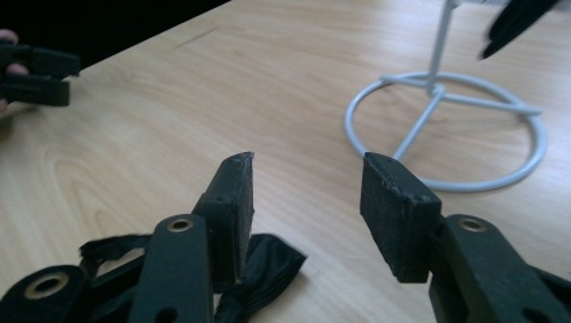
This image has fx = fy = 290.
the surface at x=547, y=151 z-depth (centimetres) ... 19.3
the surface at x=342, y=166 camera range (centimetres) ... 20.8
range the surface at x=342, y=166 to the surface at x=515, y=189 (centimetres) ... 10.5
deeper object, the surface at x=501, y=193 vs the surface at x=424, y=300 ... surface at x=501, y=193
